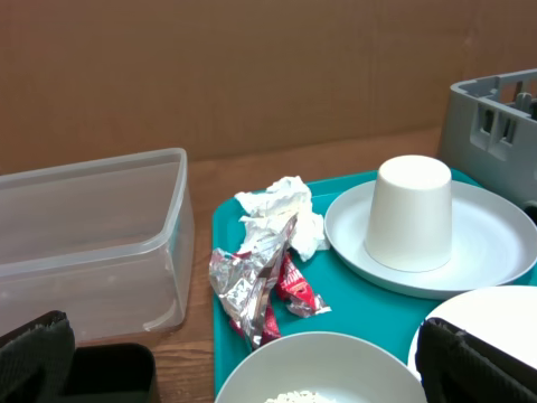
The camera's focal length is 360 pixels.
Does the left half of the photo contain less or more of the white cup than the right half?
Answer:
less
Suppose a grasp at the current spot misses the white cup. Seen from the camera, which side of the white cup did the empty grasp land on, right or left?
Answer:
left
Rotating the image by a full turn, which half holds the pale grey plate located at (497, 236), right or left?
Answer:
right
